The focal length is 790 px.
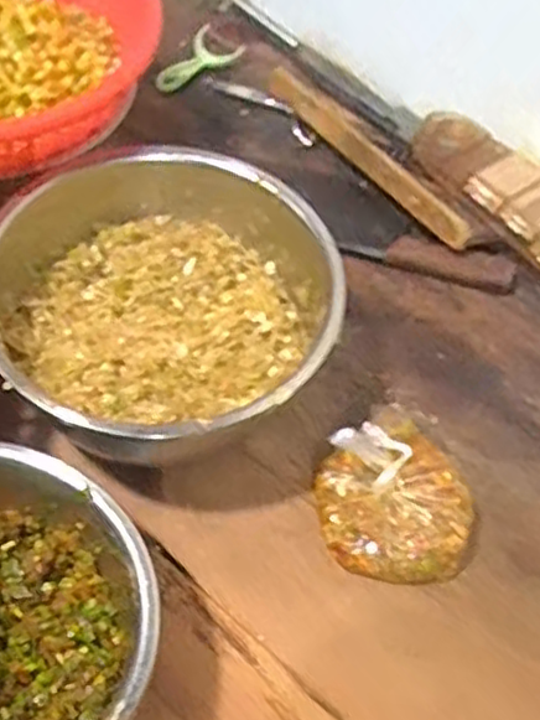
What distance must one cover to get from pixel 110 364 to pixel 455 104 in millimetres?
510

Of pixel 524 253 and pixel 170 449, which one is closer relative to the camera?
pixel 170 449

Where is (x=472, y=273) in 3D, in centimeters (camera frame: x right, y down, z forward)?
(19.5, -7.8, 82.9)

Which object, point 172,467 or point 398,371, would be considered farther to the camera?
point 398,371

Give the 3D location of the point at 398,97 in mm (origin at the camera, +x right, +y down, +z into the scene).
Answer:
(135, -277, 951)

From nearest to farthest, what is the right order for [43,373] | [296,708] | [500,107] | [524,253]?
[296,708] < [43,373] < [524,253] < [500,107]

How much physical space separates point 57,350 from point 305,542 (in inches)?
9.78

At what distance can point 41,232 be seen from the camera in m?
0.68

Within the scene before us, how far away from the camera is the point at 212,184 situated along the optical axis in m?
0.71

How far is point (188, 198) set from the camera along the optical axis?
72.0 cm

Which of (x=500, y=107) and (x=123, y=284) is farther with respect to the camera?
(x=500, y=107)

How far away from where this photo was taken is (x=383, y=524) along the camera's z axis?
1.999ft

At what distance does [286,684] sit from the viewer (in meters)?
0.56

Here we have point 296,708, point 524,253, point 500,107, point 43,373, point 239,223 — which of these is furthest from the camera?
point 500,107

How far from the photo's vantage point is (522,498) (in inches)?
27.07

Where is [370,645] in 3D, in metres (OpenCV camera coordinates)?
(0.077, 0.215, 0.582)

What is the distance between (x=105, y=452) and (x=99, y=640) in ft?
0.52

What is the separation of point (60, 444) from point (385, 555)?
275mm

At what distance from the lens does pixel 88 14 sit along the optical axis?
0.76 m

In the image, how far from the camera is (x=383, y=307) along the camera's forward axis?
80.2cm

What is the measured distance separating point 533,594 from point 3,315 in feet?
1.55

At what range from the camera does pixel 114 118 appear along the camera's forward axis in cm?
69.3

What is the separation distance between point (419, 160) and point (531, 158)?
0.374 ft
